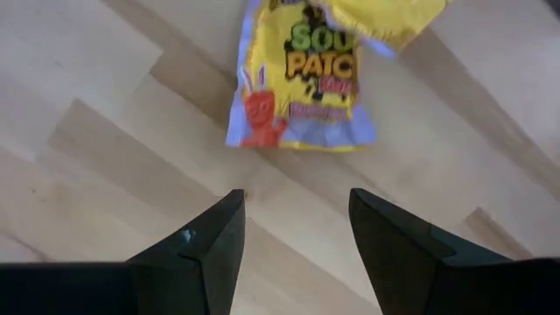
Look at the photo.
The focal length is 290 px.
Prompt: Compared with the jaws, is the yellow candy packet at x=388, y=22 on the left or the right?
Response: Right.

Prompt: In the wrist-mounted camera's picture, how far above or below the tool's aim does the yellow candy packet at x=388, y=22 appear (centimetres)?
Response: Up 6.6 centimetres.

Prompt: How far forward, along the gripper's axis, is the yellow candy packet at x=388, y=22 from the tips of the jaws (centimetres)?
Response: 2.9 centimetres.

